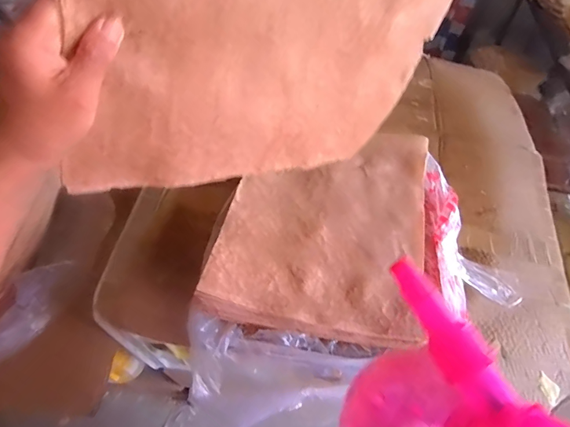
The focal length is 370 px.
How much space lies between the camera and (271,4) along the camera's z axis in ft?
0.992

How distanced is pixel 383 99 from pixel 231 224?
28.6 centimetres

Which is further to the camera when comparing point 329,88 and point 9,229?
point 329,88

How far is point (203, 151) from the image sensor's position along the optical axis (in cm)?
39.3

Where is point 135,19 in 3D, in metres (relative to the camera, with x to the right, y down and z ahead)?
(-0.103, -0.135, 0.260)

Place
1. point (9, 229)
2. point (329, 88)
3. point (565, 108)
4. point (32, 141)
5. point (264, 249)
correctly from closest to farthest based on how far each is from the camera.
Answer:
point (32, 141), point (9, 229), point (329, 88), point (264, 249), point (565, 108)

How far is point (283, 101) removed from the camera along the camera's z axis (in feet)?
1.295

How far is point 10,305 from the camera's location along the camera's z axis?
624 mm

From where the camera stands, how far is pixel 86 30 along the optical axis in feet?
0.814

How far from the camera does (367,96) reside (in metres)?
0.468

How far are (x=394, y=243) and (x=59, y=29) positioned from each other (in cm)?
47.6

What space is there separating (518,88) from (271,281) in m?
2.232

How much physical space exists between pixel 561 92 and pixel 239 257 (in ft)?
7.610

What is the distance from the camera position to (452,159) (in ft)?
2.451

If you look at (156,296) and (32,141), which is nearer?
(32,141)

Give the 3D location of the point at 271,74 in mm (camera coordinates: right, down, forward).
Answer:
(-12, -136, 360)

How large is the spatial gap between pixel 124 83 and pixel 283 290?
1.070 ft

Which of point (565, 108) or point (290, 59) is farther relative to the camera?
point (565, 108)

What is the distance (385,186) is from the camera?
625mm

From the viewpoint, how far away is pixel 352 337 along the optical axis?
484 millimetres

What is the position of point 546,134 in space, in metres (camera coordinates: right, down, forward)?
(1.233, -0.372, 1.649)

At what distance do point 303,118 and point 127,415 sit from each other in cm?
130.3

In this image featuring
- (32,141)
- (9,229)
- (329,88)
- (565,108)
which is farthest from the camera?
(565,108)
